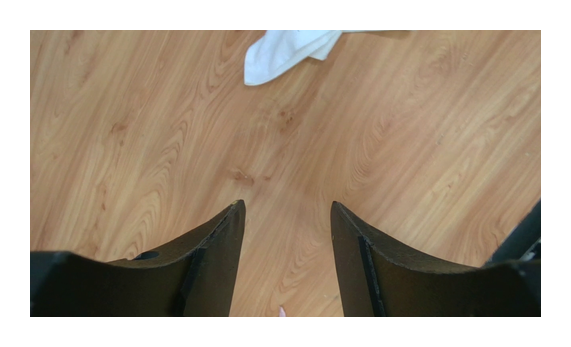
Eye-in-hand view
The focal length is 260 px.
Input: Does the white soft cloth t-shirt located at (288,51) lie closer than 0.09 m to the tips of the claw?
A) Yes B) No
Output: B)
